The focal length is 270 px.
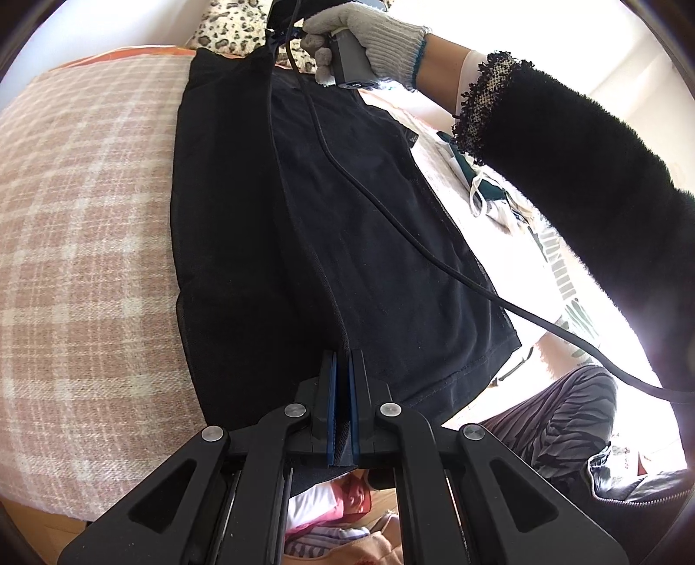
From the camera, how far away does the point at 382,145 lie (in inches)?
12.03

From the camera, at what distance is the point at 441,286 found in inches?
9.25

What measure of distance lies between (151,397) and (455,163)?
1.680 ft

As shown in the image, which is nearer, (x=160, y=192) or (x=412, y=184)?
(x=160, y=192)

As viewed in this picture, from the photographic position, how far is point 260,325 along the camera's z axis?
5.32 inches

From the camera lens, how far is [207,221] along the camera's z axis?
6.08 inches

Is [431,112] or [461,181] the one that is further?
[431,112]

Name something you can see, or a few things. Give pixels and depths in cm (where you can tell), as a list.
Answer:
- striped garment (556, 417)
- grey glove (364, 30)
- black bag (239, 290): 14.1 cm
- pink plaid blanket (87, 226)

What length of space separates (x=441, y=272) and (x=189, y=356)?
0.726 ft

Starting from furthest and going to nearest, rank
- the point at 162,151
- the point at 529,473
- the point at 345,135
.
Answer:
the point at 345,135 → the point at 162,151 → the point at 529,473

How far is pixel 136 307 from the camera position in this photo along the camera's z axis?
110 mm

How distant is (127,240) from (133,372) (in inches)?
3.09

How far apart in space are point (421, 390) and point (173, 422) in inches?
6.29

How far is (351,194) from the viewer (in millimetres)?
240

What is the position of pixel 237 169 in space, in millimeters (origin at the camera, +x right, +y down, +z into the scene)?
(-77, -86, 171)

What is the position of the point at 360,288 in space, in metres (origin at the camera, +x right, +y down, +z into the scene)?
(0.013, 0.001, 0.196)

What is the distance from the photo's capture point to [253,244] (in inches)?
6.17

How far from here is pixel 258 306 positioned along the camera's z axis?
0.459 feet
